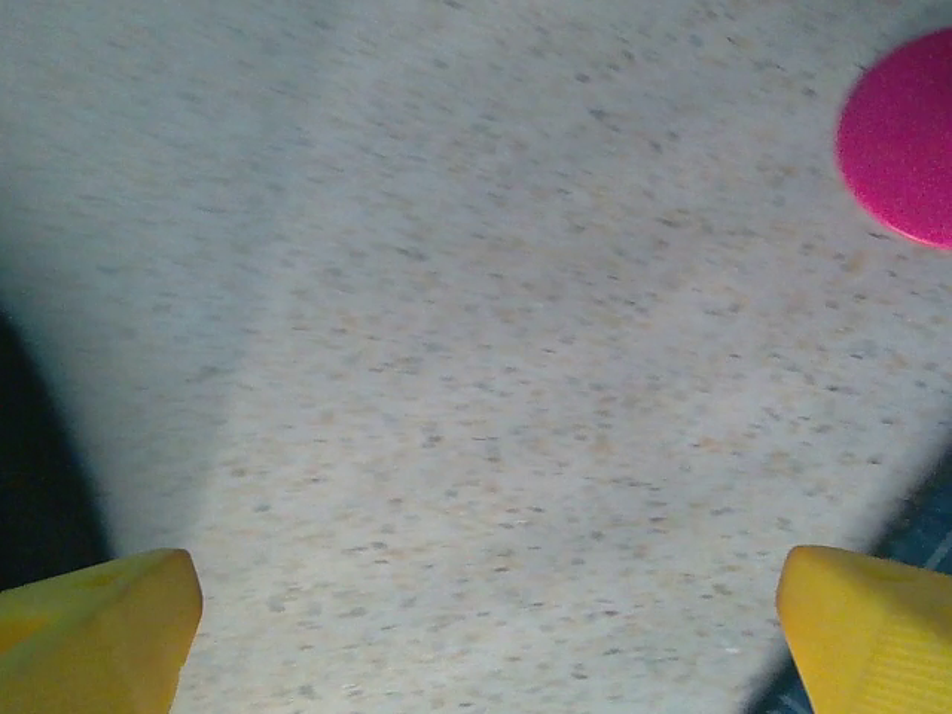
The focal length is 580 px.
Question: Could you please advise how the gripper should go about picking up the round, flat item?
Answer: Centre the gripper over it first, then close the fingers gently on its opposite edges.

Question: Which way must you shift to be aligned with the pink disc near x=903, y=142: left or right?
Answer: right

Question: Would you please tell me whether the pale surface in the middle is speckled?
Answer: Yes, it is.

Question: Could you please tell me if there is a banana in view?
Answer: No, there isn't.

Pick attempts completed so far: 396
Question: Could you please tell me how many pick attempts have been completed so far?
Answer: So far, 396 pick attempts have been completed.

